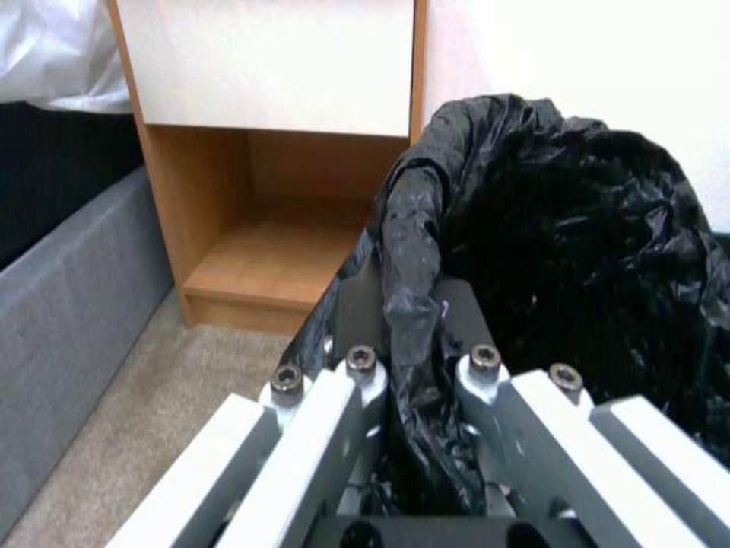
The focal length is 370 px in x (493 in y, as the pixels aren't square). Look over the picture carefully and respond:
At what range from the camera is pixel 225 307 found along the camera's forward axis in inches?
24.97

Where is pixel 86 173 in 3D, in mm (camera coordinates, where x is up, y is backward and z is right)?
(109, -539, -404)

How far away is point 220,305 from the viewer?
2.081ft

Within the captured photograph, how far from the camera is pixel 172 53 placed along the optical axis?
0.463 m

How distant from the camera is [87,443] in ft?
1.620

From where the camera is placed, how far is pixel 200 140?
63.5cm

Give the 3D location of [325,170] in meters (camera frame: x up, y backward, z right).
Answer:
(0.169, -0.813, -0.081)

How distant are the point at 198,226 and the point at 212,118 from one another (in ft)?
0.660

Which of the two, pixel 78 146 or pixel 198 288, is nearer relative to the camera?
pixel 78 146

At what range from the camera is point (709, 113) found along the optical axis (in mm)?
682

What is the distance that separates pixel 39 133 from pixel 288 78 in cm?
32.2

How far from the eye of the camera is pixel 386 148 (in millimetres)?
769

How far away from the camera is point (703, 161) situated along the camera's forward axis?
28.07 inches

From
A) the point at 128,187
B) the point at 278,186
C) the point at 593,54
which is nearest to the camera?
the point at 128,187

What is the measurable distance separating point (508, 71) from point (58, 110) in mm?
722

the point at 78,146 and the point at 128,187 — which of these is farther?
the point at 128,187

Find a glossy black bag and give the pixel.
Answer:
[579,228]

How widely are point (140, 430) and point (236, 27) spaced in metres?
0.418
